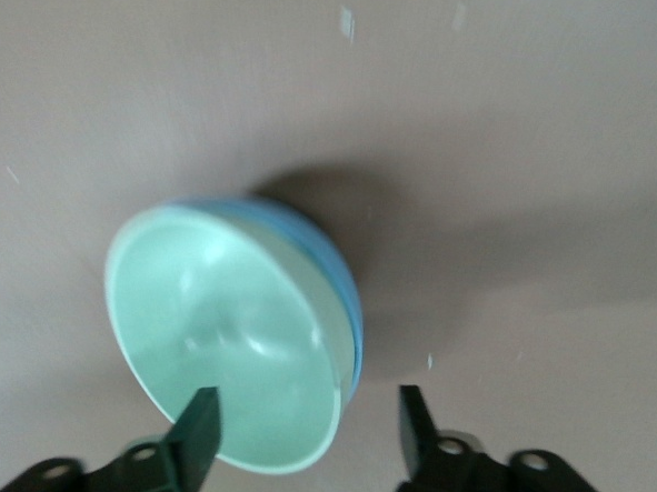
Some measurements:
Question: Which has more distance from the camera: the point at (5,444) or the blue bowl at (344,281)?
Answer: The point at (5,444).

Question: Camera-to-point at (516,31) range? Roughly is fine. Write numbers in words.
Answer: Eighteen centimetres.

Question: I need the actual distance from the blue bowl at (344,281) to the point at (516,31), not the on-screen one. Roughly is fine. Write numbers in words.
Answer: Thirteen centimetres.

Question: How far is the point at (132,351) from where the picture was taken? Roughly is fine. Write numbers in words.
Answer: Twenty-one centimetres.

Question: From where this photo was taken, how far away is the point at (23,216)? Roughly is fine. Write numbers in words.
Answer: Thirty centimetres.

Question: In terms of distance to the camera, which is greater: the point at (251,9) or the point at (2,363)?
Answer: The point at (2,363).

